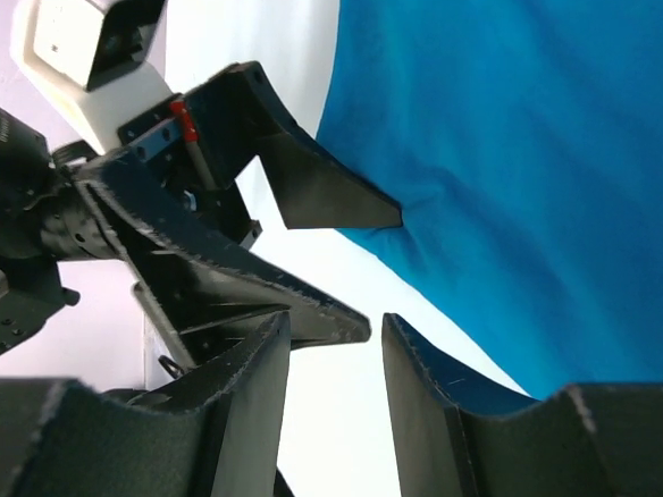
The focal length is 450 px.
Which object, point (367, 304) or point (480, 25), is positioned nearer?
point (480, 25)

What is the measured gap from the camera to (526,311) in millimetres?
205

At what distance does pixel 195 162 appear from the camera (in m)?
0.233

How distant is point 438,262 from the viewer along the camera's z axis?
24.2 centimetres

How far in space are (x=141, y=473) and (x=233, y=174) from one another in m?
0.213

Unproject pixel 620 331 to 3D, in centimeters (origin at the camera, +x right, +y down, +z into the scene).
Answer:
(11.4, 3.3, 17.3)

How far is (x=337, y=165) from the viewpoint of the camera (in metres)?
0.263

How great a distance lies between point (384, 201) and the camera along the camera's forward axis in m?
0.262

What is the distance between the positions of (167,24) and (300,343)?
1.635 feet

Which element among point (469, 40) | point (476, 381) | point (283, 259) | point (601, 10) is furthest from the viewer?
point (283, 259)

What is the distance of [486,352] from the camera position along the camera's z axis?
231mm

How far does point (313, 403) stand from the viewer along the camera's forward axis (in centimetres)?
38.4

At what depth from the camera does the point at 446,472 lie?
0.068 meters

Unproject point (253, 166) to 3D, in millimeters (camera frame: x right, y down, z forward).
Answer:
(-73, -77, 409)

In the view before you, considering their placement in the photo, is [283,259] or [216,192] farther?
[283,259]

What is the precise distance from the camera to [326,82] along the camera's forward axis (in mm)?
315

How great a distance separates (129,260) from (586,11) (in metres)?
0.200

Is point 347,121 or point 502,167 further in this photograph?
point 347,121

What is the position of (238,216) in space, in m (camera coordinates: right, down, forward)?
(-0.057, -0.020, 0.268)

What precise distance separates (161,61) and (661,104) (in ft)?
1.900

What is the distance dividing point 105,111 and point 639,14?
8.17 inches

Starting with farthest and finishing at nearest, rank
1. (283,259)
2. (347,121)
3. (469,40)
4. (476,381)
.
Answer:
(283,259)
(347,121)
(469,40)
(476,381)

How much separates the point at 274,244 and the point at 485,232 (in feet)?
0.730
